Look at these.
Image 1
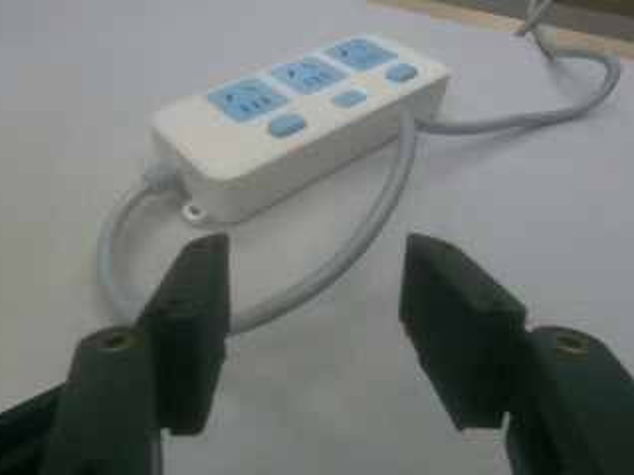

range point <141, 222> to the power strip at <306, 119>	9 centimetres
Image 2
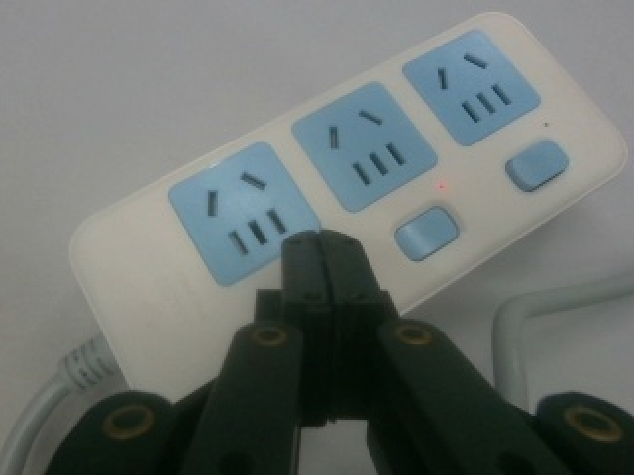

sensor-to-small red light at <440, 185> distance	13 centimetres
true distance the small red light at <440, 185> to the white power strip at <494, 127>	3 centimetres
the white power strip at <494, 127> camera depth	14 centimetres
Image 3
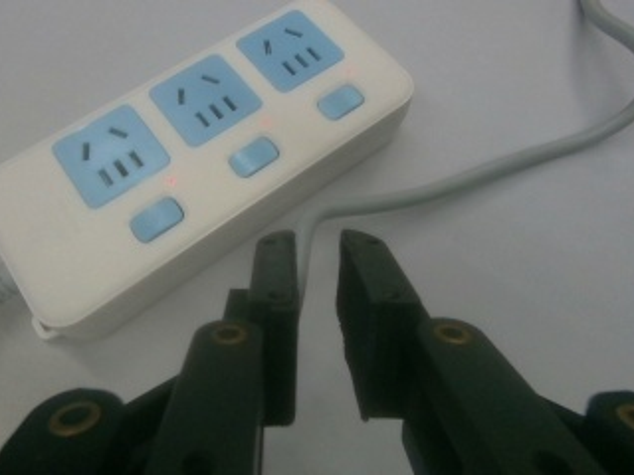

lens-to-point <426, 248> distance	18 centimetres
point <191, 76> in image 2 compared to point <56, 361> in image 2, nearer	point <56, 361> in image 2
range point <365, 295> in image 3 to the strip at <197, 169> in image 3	10 centimetres
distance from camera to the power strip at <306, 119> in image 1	21 centimetres
